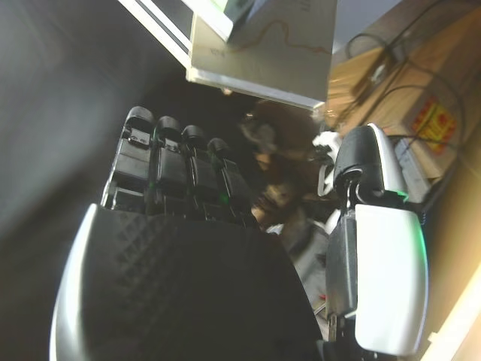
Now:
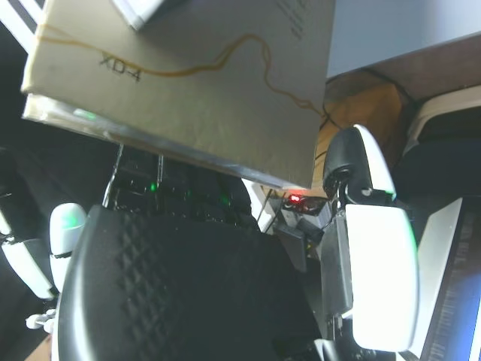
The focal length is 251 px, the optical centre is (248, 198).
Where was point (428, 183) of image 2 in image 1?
out of view
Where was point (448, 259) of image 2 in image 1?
out of view
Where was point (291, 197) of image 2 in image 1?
hidden
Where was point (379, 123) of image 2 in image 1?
[470, 52]
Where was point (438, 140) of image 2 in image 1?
out of view
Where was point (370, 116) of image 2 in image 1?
[454, 48]
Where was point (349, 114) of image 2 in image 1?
[434, 52]
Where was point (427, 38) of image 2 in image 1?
out of view
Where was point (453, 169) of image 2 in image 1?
out of view
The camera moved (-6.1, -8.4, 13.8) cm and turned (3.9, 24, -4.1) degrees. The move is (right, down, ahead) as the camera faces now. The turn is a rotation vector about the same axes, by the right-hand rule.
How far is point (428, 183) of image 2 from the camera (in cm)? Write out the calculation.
Match in image 1: out of view, so can't triangulate
Depth ≈ 64.7 cm
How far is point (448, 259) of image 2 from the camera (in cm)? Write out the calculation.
Match in image 1: out of view, so can't triangulate
Depth ≈ 49.4 cm
